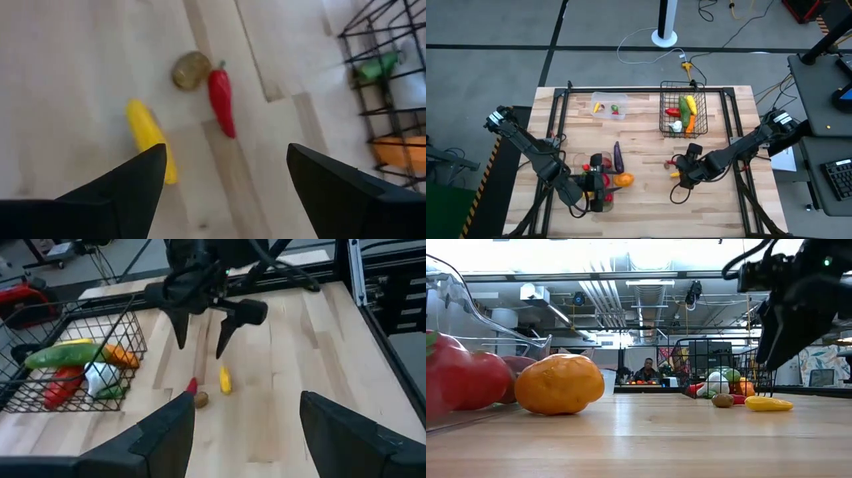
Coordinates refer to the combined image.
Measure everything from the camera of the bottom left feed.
closest to cam between the spot at (186, 423) and the spot at (295, 335)? Answer in a sentence.

That would be the spot at (186, 423).

Give me the range from the camera to the spot at (239, 252). In metres, please. Answer in a sentence.

The depth is 0.291m.

Work out whether the spot at (405, 331) or the spot at (253, 364) is the more distant one. Answer in a sentence.

That's the spot at (405, 331).

Of the spot at (55, 338) and the yellow pepper at (225, 380), which is a longer way from the camera? Tell me briefly.

the spot at (55, 338)

depth of the spot at (373, 357)
In metres, please. Tell me briefly.

Roughly 0.419m.

